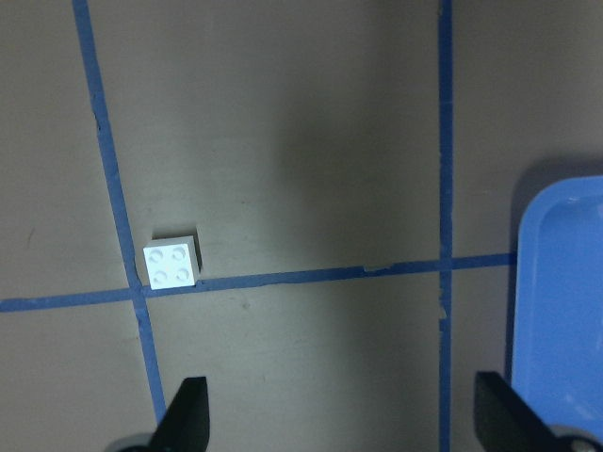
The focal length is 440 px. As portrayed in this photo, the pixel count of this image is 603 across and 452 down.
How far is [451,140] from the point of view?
0.318 metres

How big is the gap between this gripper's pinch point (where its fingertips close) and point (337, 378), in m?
0.219

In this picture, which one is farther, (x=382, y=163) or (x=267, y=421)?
(x=267, y=421)

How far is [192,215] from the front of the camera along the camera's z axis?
0.326 metres

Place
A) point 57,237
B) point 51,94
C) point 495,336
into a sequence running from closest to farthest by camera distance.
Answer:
point 51,94 < point 57,237 < point 495,336

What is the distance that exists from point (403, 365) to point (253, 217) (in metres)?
0.177

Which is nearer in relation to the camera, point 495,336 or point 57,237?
point 57,237

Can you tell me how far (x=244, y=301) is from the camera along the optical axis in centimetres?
34.6

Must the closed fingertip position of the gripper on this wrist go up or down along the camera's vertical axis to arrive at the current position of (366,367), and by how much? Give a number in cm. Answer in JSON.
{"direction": "down", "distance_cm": 6.0}

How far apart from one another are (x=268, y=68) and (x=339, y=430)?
11.94 inches

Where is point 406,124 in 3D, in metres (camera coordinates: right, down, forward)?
(0.074, -0.074, 0.314)

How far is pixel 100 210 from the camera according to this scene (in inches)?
12.70

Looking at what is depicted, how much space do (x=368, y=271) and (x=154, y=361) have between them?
188 mm

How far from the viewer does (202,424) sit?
0.138 m

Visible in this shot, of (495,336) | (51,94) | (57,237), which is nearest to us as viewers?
(51,94)

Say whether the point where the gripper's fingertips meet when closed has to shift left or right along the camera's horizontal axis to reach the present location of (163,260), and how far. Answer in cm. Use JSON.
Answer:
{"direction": "left", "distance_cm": 11.3}

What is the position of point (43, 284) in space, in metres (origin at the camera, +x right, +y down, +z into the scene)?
(-0.200, 0.044, 0.336)

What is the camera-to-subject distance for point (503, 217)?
1.097 ft

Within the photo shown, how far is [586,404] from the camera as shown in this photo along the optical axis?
38.1cm

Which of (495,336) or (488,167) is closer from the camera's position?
(488,167)

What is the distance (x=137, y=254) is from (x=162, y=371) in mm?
102

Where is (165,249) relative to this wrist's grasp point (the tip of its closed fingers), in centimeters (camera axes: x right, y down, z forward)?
(-11.1, -4.2, 15.2)

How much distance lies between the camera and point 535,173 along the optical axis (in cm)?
32.7

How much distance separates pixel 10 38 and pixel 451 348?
0.398 metres

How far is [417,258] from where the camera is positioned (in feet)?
1.120

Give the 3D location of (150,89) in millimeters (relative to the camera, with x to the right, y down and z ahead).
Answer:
(-106, -95, 302)

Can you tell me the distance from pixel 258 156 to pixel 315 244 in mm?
79
